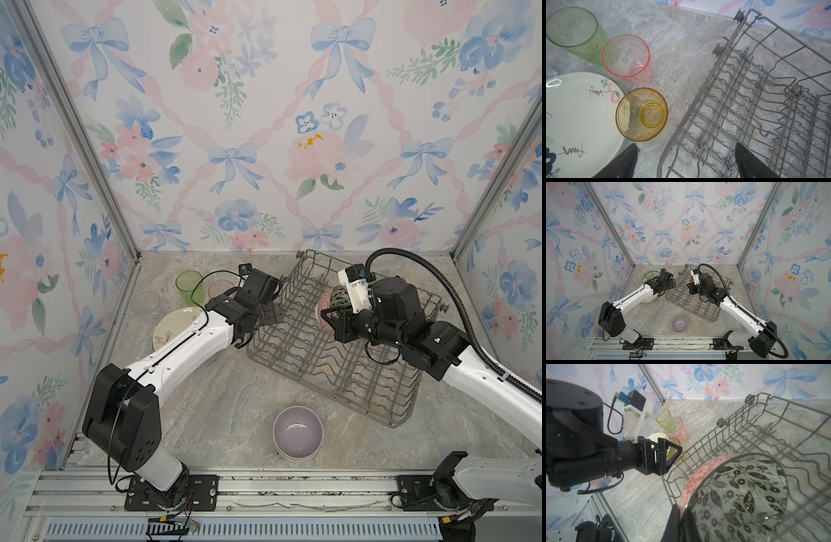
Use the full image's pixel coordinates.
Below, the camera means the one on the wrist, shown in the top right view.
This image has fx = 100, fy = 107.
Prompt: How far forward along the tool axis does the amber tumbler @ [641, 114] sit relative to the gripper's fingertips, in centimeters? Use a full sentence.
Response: Moving straight along its axis, the tool tip reaches the level of the amber tumbler @ [641, 114] after 13.6 cm.

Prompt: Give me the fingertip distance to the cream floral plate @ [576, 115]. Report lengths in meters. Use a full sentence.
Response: The separation between the fingertips and the cream floral plate @ [576, 115] measures 0.251 m.

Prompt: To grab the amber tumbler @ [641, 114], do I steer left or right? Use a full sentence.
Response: Relative to my fingers, the amber tumbler @ [641, 114] is on my left.

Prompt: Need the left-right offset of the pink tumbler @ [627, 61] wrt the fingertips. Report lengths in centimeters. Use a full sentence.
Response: The left/right gap between the gripper fingers and the pink tumbler @ [627, 61] measures 15.4 cm to the left.

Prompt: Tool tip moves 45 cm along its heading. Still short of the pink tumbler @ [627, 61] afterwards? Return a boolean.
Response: false

